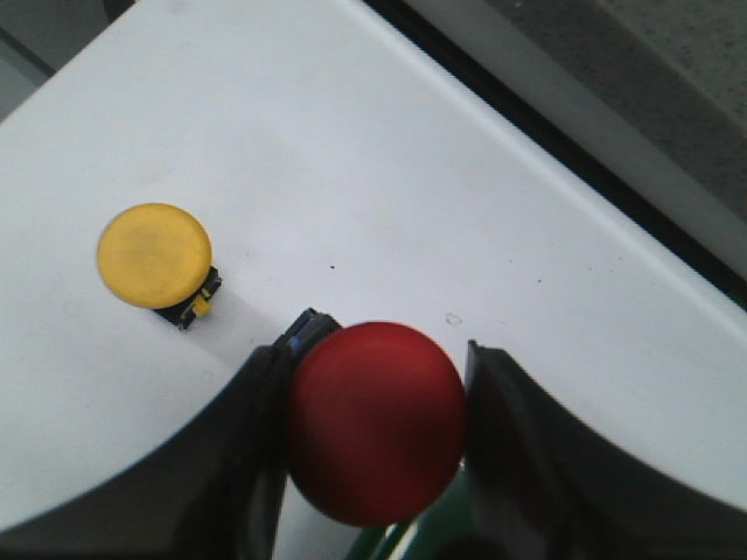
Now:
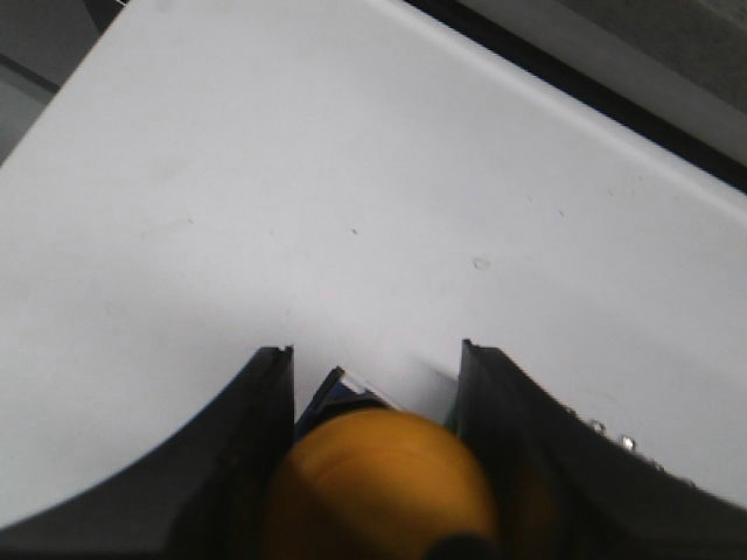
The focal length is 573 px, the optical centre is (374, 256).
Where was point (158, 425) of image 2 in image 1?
[143, 425]
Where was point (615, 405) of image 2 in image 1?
hidden
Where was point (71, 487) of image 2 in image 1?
[43, 474]
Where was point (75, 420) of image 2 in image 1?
[60, 406]
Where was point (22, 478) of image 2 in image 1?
out of view
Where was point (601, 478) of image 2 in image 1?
on the gripper
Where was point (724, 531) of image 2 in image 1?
on the gripper
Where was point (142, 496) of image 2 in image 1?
on the gripper
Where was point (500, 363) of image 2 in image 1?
on the gripper
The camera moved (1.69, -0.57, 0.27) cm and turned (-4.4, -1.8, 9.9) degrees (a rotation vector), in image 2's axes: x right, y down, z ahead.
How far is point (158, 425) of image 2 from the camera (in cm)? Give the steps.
Same point in image 1: (143, 425)
Lens distortion: small
Without the rotation = (143, 425) rotated by (4.4, 1.8, -9.9) degrees = (196, 411)
Disparity in x = 196 - 158 = 38 px
Pixels from centre = 196 - 374 = -178 px
Depth = (focal length * move right - pixels from centre * move ahead) / disparity = (573 * 1.69 - (-178) * 0.27) / 38 = (968.37 - (-48.06)) / 38 = 1016.43 / 38 = 26.7 cm
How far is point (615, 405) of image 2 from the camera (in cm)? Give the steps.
Same point in image 1: hidden, so can't triangulate
Estimated depth: about 30.7 cm
